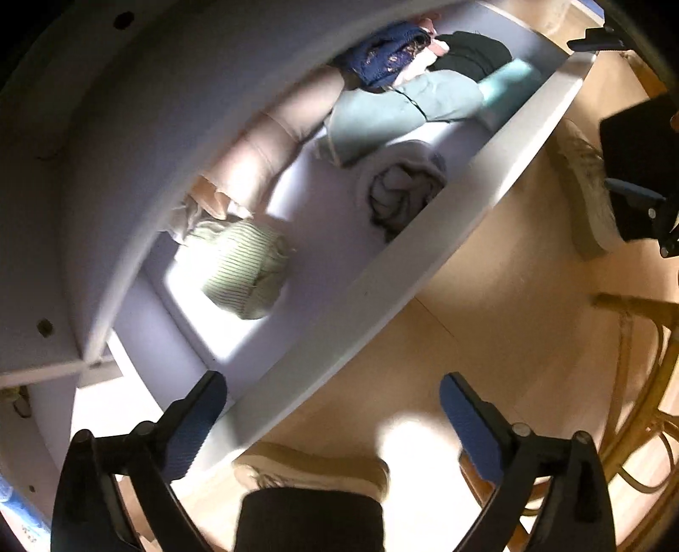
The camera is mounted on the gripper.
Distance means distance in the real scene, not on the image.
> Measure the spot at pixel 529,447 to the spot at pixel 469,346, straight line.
Looks like 0.277 metres.
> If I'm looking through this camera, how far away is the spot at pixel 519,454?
Approximately 0.048 metres.
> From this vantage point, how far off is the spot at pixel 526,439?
0.053 metres or so.
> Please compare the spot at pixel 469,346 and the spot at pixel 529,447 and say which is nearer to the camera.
The spot at pixel 529,447 is closer.
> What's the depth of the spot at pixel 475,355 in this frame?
The spot at pixel 475,355 sits about 0.298 metres away.
